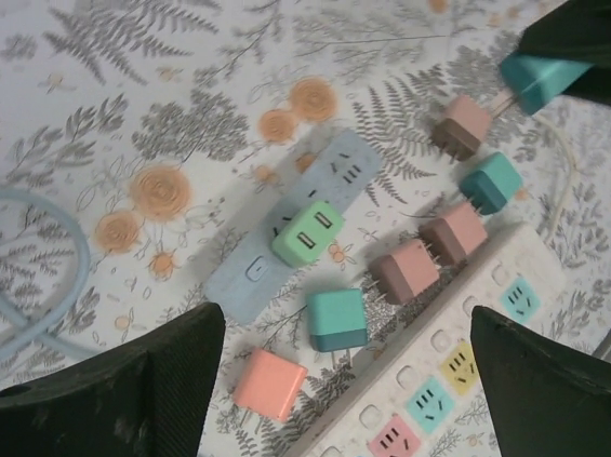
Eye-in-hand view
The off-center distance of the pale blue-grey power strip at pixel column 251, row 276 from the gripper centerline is 2.6 inches to the left.
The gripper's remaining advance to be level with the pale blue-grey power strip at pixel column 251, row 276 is 4.1 inches.
